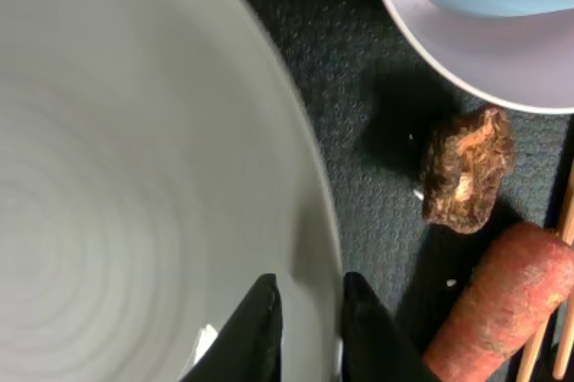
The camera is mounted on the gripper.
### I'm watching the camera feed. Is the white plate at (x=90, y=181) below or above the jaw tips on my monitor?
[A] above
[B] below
[A] above

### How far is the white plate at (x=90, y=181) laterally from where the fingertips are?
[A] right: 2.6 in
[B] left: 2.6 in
[B] left: 2.6 in

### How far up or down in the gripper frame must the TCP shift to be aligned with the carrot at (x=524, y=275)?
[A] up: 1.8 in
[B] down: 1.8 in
[B] down: 1.8 in

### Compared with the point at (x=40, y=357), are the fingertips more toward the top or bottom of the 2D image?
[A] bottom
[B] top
[B] top

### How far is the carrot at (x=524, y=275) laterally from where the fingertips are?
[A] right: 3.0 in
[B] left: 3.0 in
[A] right: 3.0 in

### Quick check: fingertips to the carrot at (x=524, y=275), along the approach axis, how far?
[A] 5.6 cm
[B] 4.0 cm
[A] 5.6 cm

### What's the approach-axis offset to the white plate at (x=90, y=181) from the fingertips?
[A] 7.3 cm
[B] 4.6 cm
[B] 4.6 cm

